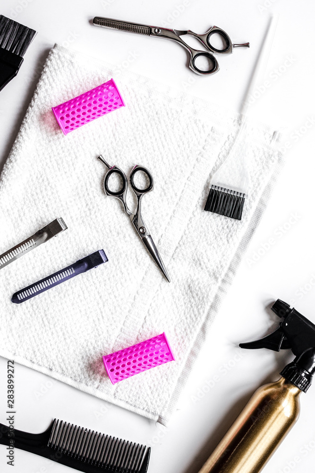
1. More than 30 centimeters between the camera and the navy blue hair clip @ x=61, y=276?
yes
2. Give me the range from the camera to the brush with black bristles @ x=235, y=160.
About 60.1 centimeters.
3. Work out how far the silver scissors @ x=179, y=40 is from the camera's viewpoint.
60.0 centimeters from the camera.
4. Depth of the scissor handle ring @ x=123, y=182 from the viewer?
I'd estimate 59.6 centimeters.
